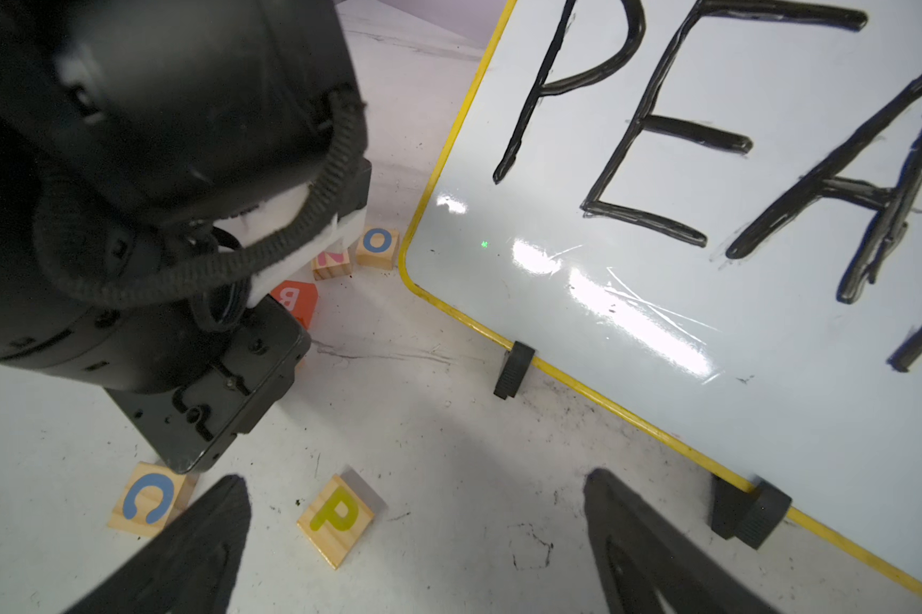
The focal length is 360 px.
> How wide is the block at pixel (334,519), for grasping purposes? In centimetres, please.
2.9 cm.
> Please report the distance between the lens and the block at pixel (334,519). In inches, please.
7.4 in.
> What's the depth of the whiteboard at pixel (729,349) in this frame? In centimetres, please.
19.5 cm.
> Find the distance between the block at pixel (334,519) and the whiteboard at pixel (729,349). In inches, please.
9.0 in.
